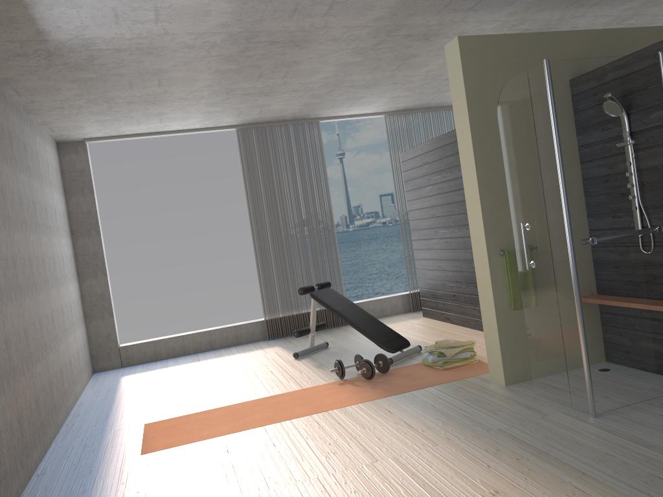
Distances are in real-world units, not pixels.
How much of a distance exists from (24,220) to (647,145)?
4.48 meters

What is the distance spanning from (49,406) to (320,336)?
337cm

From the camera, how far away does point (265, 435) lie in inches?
151

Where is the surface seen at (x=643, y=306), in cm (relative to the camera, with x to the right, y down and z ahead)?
(186, 35, 342)

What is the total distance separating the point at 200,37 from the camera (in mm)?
4048

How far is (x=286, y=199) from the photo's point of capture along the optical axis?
749cm

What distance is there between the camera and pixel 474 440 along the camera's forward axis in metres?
3.24

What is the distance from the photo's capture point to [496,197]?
4114 millimetres

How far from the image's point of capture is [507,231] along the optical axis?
414 cm

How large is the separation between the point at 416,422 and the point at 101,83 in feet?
12.0

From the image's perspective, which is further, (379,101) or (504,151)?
(379,101)

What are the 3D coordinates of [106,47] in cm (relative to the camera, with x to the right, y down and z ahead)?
(-156, -139, 398)

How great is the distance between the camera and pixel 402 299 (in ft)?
26.1

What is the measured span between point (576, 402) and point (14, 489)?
10.9ft

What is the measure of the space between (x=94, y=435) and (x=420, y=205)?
14.4ft

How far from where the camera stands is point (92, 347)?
270 inches

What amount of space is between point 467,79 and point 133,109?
11.1ft

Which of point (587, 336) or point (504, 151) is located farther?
point (504, 151)

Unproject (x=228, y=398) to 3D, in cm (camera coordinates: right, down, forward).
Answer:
(-88, 128, 487)

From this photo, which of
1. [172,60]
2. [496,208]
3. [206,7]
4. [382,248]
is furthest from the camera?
[382,248]

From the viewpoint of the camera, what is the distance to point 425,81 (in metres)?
6.33

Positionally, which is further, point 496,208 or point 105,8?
point 496,208

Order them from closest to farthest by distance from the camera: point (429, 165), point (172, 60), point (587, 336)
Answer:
1. point (587, 336)
2. point (172, 60)
3. point (429, 165)
